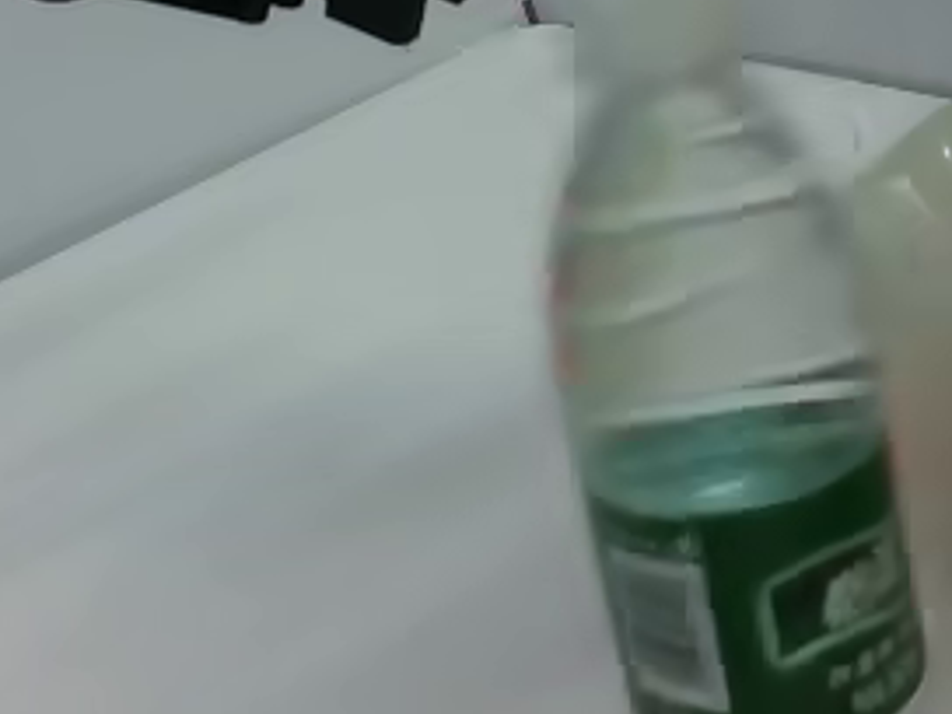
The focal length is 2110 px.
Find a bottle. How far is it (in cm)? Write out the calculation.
Location: (722, 383)
Endpoints: (573, 435), (878, 371)
Span in pixels = sqrt((878 - 573)**2 + (435 - 371)**2) = 312 px
Physical span ~ 5.7 cm
Distance from the camera = focal length * physical span / span in pixels = 2110 * 5.7 / 312 = 38.5 cm
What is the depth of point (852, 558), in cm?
38.7
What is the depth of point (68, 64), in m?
0.93
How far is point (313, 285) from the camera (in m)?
0.79
